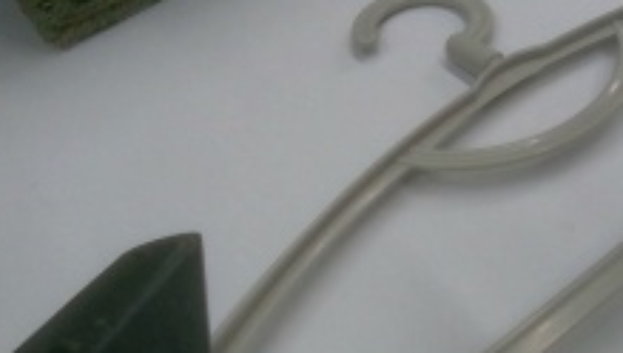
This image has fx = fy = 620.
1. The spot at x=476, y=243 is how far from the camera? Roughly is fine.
208 millimetres
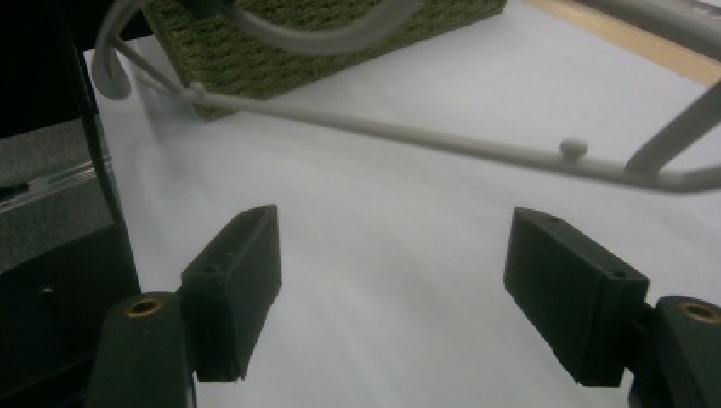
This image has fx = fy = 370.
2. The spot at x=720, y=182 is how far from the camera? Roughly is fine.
253 millimetres
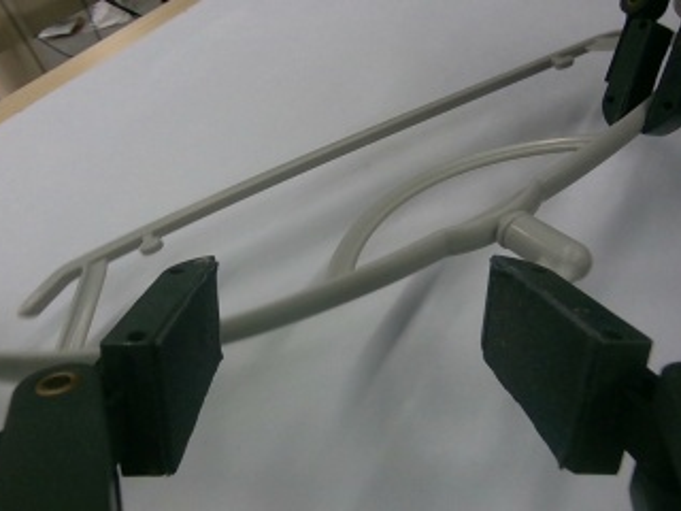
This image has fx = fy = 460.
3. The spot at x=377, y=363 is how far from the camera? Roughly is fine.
197 millimetres
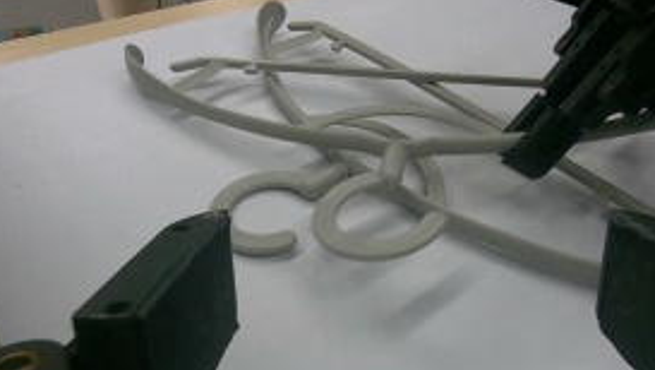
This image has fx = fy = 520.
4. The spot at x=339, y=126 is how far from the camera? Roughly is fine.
348 millimetres
